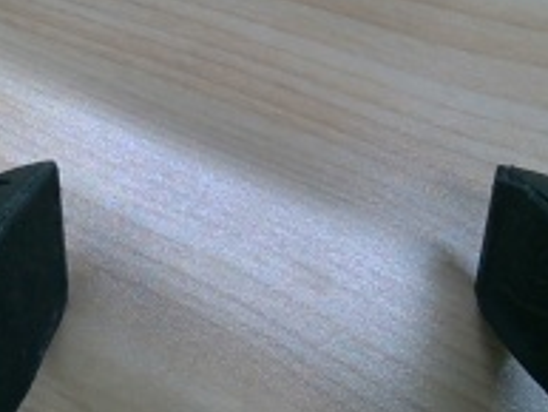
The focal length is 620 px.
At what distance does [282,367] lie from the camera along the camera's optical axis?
100mm

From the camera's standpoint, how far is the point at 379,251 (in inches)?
4.36

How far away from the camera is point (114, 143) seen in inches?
4.57

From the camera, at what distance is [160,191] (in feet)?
0.369

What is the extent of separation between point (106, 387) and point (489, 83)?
0.308 feet

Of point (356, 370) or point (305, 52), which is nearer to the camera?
point (356, 370)

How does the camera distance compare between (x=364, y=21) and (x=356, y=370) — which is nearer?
(x=356, y=370)

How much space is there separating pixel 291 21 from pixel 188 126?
3.4 centimetres

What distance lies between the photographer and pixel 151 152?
0.380 feet

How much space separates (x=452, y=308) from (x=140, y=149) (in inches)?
2.47

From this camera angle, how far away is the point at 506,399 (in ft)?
0.332

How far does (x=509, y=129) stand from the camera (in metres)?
0.124

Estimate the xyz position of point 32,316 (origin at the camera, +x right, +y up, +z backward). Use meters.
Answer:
(-0.031, -0.014, -0.079)

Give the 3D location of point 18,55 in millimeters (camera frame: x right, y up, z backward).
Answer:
(-53, 31, -123)

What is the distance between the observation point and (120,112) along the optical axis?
0.119 meters

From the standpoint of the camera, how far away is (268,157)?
0.117m

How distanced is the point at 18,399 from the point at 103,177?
0.049m

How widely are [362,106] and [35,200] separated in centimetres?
6.8

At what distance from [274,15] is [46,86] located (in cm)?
5.0

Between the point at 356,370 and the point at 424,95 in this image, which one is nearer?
the point at 356,370

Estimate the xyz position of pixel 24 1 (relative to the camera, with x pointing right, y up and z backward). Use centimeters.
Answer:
(-5.5, 4.5, -13.0)
